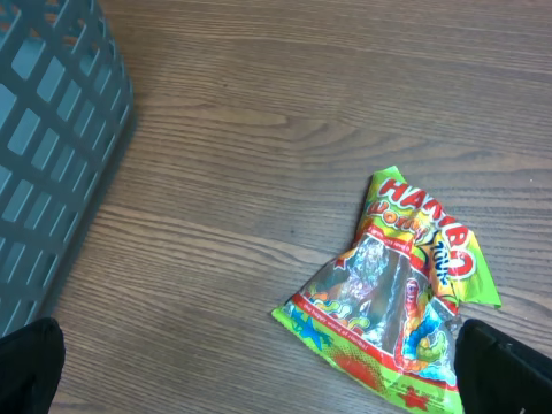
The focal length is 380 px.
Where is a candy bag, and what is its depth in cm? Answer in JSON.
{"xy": [372, 312], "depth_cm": 26.5}
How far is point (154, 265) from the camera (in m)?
0.33
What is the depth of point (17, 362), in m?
0.07
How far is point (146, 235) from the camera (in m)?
0.34
